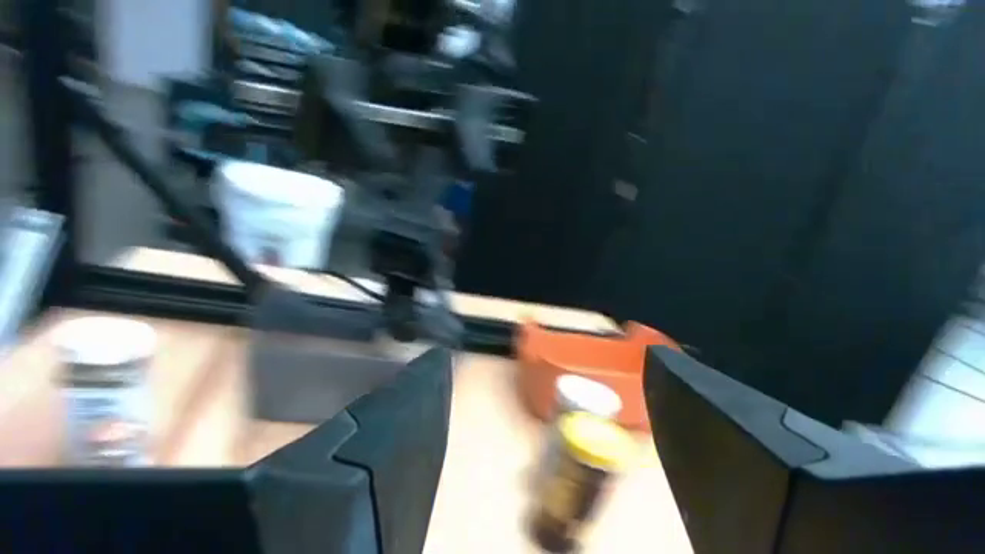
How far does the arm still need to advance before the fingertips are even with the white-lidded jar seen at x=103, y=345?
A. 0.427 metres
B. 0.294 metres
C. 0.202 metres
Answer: C
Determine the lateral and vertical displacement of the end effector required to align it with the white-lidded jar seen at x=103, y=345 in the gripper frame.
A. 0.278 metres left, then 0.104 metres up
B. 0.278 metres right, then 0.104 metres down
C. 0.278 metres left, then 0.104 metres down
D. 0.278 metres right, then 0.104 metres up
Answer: C
